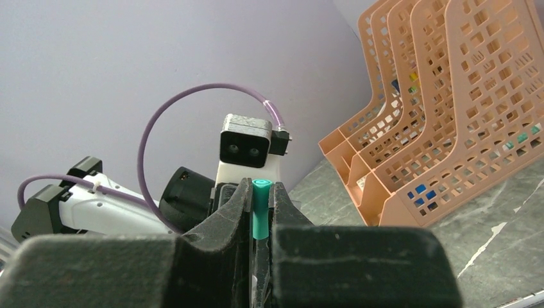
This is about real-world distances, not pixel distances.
d(the point at (426,72), the point at (281,180)) = 51 centimeters.
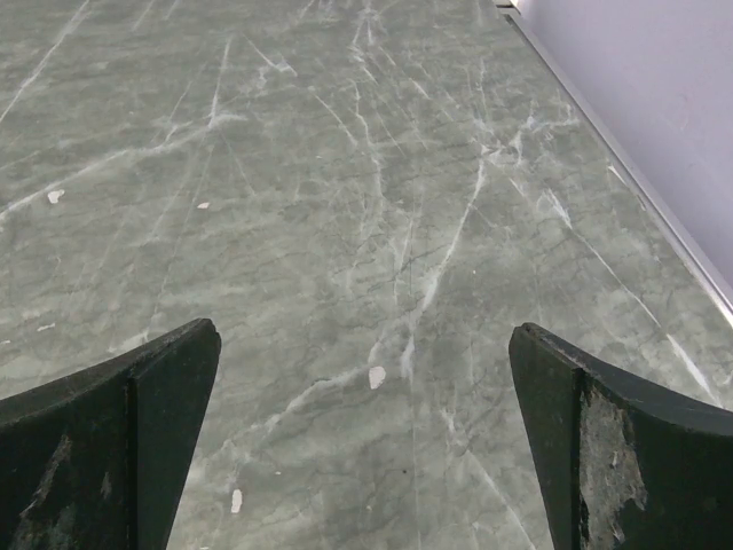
d(the point at (317,25), the point at (152,400)) = 36 centimeters.
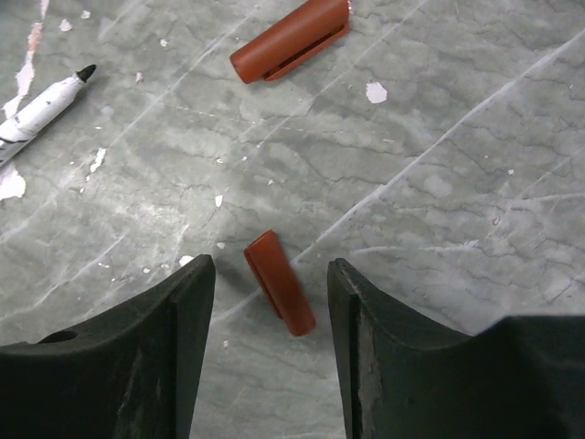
d(the point at (41,219), the point at (231,147)) = 8 centimeters.
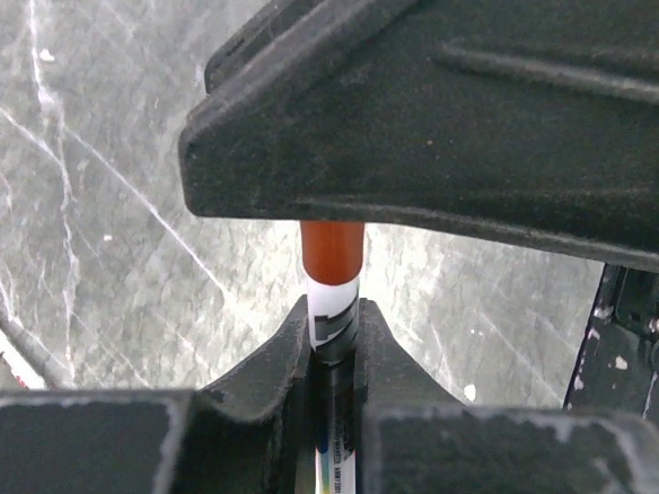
d(the point at (398,7), the point at (571,279)) = 38 centimeters.
